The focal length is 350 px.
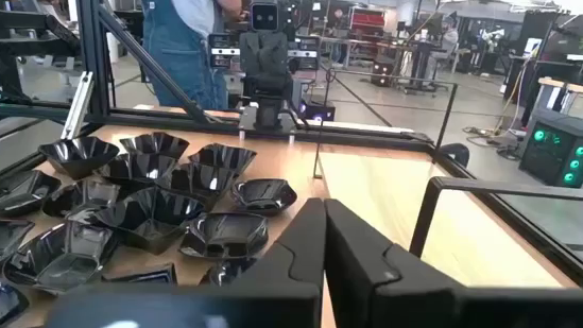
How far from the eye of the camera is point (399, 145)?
2.479ft

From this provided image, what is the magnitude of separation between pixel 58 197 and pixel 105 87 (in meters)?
0.35

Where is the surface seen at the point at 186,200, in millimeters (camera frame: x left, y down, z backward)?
(131, 45, -429)

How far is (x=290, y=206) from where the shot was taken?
464 millimetres

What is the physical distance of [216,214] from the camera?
0.40 metres

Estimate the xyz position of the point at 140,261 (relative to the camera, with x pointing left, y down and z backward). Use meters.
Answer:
(0.160, 0.104, -0.364)

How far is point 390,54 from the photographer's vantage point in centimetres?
370.9

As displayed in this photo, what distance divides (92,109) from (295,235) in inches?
29.81

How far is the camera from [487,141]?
328.5 cm

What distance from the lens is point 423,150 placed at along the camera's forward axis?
0.76 m

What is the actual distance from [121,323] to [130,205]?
0.41 m

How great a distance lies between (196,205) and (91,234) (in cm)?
11.7

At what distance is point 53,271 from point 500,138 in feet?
12.22

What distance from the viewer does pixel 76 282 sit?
312 millimetres

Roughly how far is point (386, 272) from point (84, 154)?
0.58 m

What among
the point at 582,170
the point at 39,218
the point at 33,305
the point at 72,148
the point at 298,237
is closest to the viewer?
the point at 298,237

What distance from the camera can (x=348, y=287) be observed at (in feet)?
0.24

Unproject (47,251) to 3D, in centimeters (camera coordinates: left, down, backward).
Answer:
(23.7, 8.5, -33.1)

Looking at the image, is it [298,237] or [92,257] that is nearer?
[298,237]

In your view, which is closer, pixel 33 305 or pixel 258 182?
pixel 33 305

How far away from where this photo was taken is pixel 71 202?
1.409 feet

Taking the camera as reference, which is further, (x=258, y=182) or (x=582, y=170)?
(x=582, y=170)

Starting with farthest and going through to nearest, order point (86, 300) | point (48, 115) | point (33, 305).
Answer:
point (48, 115), point (33, 305), point (86, 300)
